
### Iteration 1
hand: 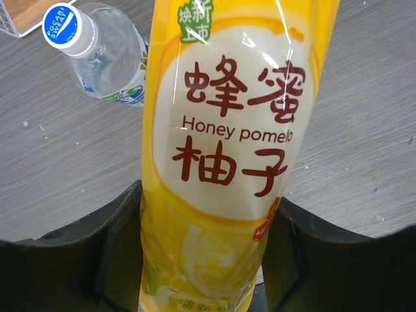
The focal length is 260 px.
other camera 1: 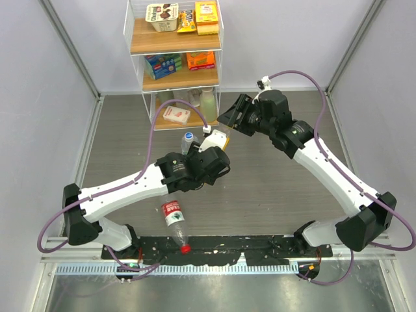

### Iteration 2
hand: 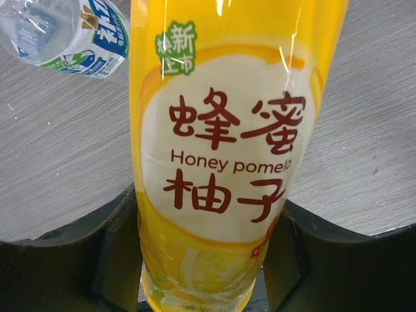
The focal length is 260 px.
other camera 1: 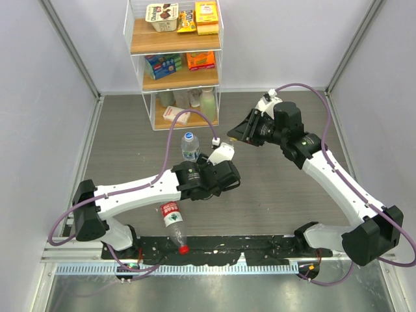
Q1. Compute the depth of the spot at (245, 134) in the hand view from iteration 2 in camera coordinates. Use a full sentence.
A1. From where the picture was taken, the spot at (245, 134) in the hand view from iteration 2 is about 70 millimeters away.

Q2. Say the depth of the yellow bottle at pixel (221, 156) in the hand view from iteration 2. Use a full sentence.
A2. From the lens, the yellow bottle at pixel (221, 156) in the hand view from iteration 2 is about 74 millimeters away.

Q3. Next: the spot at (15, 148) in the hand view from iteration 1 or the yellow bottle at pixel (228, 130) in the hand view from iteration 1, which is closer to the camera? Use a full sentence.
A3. Looking at the spot at (15, 148) in the hand view from iteration 1 and the yellow bottle at pixel (228, 130) in the hand view from iteration 1, the camera sits closer to the yellow bottle at pixel (228, 130) in the hand view from iteration 1.

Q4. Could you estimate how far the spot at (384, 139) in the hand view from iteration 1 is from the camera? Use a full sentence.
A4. The spot at (384, 139) in the hand view from iteration 1 lies at roughly 314 millimeters from the camera.

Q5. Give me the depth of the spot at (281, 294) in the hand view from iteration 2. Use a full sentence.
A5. The distance between the camera and the spot at (281, 294) in the hand view from iteration 2 comes out to 95 millimeters.

